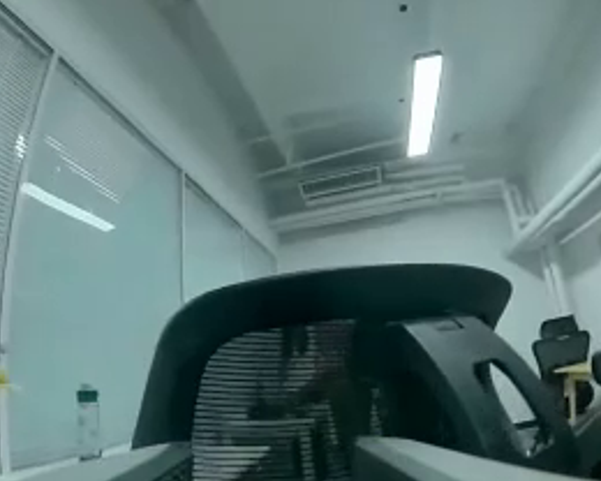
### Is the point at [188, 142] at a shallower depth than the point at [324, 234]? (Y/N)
Y.

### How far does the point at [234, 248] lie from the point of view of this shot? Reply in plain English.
2.82 m or so.

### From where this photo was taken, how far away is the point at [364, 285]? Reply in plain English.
Estimated at 0.19 m.

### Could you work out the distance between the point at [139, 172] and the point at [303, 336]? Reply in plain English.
Estimated: 1.75 m.

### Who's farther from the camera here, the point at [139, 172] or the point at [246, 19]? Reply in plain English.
The point at [246, 19] is more distant.

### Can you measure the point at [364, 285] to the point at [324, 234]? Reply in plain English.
I get 3.94 m.

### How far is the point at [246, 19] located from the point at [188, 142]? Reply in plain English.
Approximately 0.94 m.

